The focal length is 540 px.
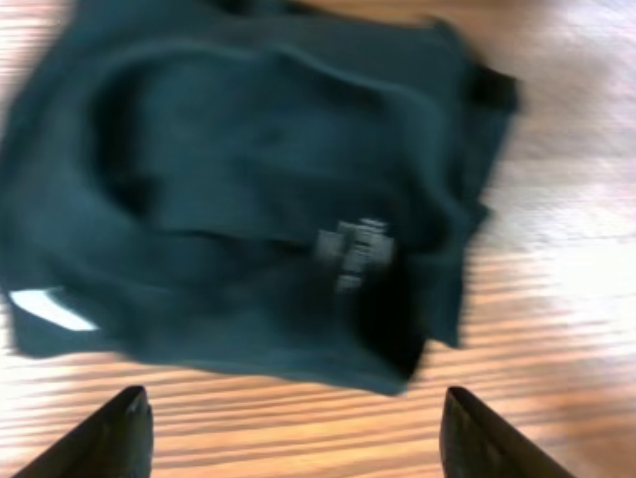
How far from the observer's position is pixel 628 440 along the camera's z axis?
1.119ft

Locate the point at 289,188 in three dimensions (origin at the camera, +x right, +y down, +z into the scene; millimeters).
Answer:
(-9, -16, 165)

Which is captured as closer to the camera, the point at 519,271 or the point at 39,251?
the point at 39,251

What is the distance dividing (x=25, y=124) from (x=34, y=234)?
0.102 feet

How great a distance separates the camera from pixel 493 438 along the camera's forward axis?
2.93 inches

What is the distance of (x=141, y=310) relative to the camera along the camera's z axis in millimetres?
161

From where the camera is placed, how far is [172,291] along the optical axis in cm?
16.2

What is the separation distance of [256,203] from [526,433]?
0.24 meters

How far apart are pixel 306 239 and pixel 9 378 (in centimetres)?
16.5

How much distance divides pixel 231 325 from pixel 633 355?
9.86 inches

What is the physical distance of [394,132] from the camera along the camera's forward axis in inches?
6.30

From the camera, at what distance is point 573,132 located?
0.779 ft

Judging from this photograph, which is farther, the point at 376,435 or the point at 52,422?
the point at 376,435

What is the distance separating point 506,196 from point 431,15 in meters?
0.09

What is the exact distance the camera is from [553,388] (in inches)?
12.14

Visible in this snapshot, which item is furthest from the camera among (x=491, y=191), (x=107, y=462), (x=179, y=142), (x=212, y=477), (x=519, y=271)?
(x=212, y=477)

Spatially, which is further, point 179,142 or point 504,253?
point 504,253

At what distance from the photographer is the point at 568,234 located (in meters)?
0.26

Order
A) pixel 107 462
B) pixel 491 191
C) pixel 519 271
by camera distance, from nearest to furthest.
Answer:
1. pixel 107 462
2. pixel 491 191
3. pixel 519 271

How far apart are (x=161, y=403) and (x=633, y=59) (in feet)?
0.86

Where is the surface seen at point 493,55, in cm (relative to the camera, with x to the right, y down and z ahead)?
(7.0, -7.3, 21.5)

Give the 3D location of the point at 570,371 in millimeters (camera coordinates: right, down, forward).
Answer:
(139, 73, 304)

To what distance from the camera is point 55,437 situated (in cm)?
26.3
